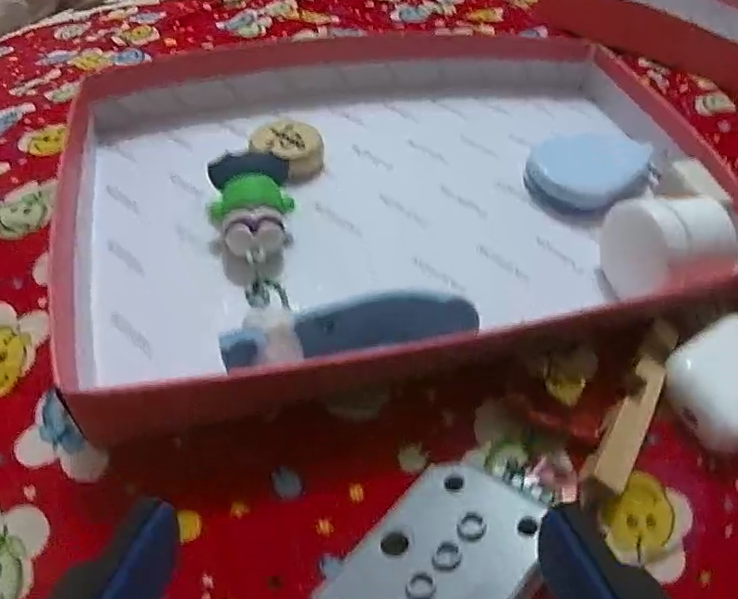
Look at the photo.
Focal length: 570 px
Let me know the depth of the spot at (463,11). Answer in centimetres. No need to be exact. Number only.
49
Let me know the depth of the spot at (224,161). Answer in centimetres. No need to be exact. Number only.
20
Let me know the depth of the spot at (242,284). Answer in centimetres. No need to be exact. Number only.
19
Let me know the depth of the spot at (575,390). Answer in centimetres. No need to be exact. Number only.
16
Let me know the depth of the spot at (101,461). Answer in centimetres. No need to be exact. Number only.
14
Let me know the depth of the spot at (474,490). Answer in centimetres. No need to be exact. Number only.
14
